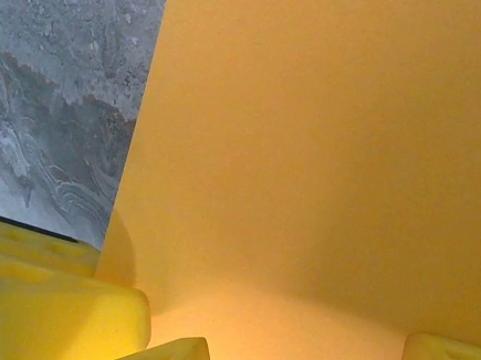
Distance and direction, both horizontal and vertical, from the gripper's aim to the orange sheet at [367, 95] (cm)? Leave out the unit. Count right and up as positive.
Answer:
1.1, 5.2
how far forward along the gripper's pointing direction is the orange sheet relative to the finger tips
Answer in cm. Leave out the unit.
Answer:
1.8
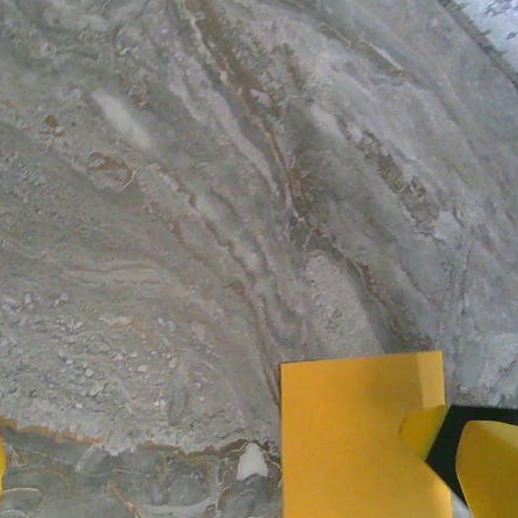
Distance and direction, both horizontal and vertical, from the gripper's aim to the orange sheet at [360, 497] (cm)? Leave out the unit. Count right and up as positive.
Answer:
8.1, -16.2
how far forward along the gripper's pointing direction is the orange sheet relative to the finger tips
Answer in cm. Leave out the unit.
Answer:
11.9
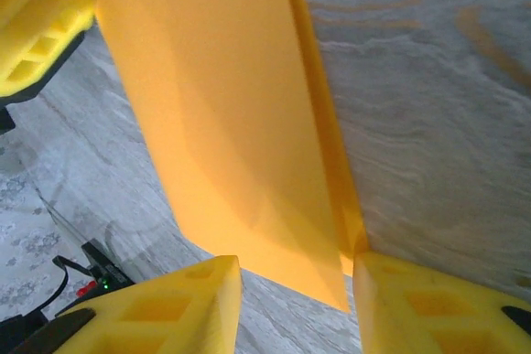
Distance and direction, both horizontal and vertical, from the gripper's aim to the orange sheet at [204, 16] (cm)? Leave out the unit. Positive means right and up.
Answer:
-2.3, 6.1
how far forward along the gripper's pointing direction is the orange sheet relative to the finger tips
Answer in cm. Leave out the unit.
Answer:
2.4
